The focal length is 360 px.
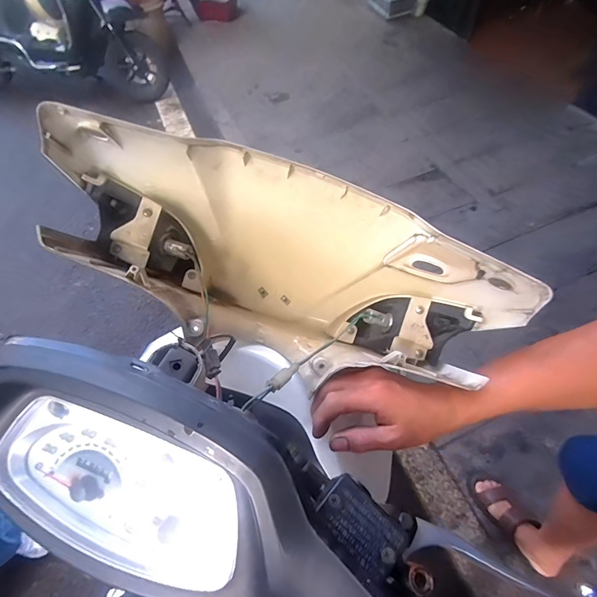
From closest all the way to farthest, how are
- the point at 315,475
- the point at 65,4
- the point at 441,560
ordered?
the point at 315,475
the point at 441,560
the point at 65,4

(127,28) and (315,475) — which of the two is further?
(127,28)

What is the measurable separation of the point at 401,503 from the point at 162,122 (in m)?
2.312

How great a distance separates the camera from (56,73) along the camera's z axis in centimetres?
215.1

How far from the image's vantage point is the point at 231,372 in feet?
1.380

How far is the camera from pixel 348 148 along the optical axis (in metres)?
2.042

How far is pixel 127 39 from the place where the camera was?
7.155ft

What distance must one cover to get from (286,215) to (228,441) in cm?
28.5

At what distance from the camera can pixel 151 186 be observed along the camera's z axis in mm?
378

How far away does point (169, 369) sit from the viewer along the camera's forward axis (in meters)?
0.254

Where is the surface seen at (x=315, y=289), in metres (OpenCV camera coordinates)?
(0.022, -0.012, 0.486)

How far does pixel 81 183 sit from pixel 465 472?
1187 millimetres

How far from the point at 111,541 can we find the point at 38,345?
5.29 inches

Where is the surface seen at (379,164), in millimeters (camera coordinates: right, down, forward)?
(440, -730, 1976)

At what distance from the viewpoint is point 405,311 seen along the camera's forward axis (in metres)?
0.403

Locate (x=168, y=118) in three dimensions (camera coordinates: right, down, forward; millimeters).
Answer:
(-791, -1097, 2204)

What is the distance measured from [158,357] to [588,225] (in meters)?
1.893

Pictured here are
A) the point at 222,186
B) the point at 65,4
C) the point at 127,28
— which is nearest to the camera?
the point at 222,186

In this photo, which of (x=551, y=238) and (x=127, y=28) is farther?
(x=127, y=28)

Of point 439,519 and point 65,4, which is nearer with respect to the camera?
point 439,519

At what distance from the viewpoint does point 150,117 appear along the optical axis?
233.4 centimetres

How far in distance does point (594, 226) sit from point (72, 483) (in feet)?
6.433

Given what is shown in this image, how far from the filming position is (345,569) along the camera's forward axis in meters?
0.194
